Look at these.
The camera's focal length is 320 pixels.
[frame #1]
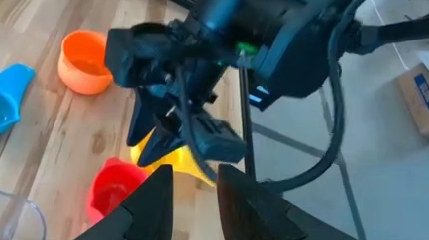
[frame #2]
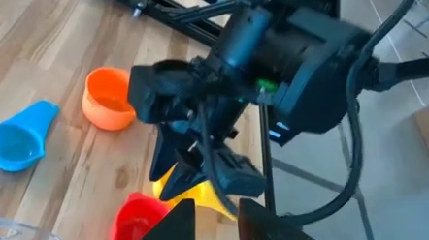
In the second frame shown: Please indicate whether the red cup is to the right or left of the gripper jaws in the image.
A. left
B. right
A
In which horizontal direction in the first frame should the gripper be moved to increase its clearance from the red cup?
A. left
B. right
B
